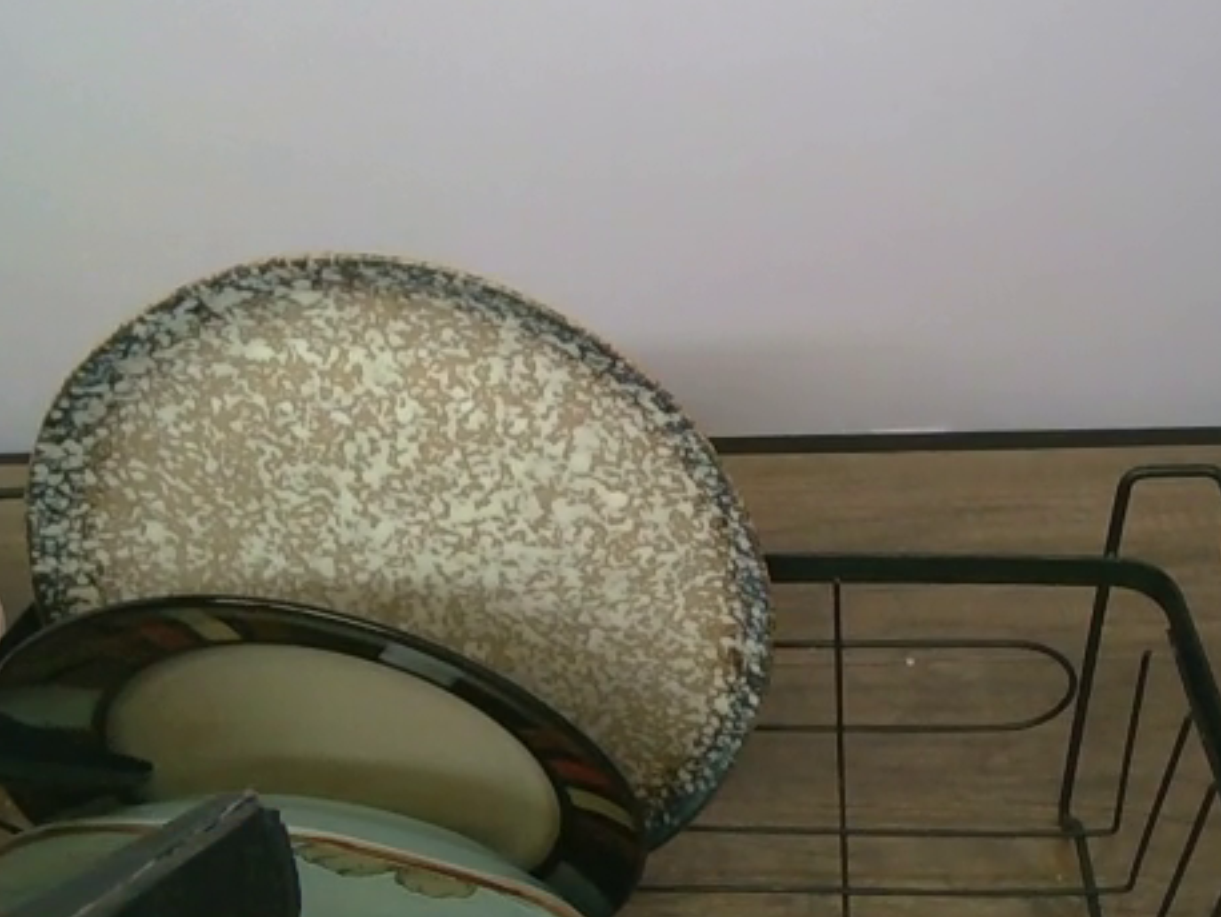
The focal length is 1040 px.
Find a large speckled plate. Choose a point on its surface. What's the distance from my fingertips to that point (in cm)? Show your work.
Where the fingertips would meet: pixel (772, 860), depth ≈ 9.5 cm
Large speckled plate: pixel (377, 438), depth ≈ 35.9 cm
Ahead = object depth - fingertip depth = 35.9 - 9.5 = 26.4 cm
Right of the fingertips ≈ -13.3 cm
Down from the fingertips ≈ -5.1 cm
Straight-line distance = √(ahead² + right² + down²) = √(26.4² + (-13.3)² + (-5.1)²) = 30.0 cm
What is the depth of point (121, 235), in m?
0.608
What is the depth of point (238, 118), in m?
0.558
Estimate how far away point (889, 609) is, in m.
0.557
